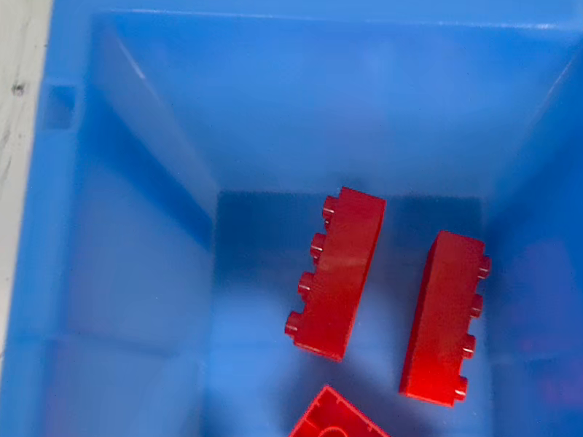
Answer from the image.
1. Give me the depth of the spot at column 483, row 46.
Approx. 5.1 inches.
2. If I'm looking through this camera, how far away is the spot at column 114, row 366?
Approx. 5.8 inches.
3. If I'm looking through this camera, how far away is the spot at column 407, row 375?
Approx. 7.1 inches.
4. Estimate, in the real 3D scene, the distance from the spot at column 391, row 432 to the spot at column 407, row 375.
Approx. 1.4 inches.
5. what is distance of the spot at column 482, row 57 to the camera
Approx. 5.3 inches.
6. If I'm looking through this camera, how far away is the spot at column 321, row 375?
Approx. 8.3 inches.
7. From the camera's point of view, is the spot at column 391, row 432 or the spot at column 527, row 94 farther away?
The spot at column 391, row 432.
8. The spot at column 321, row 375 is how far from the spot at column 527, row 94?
Approx. 5.3 inches.
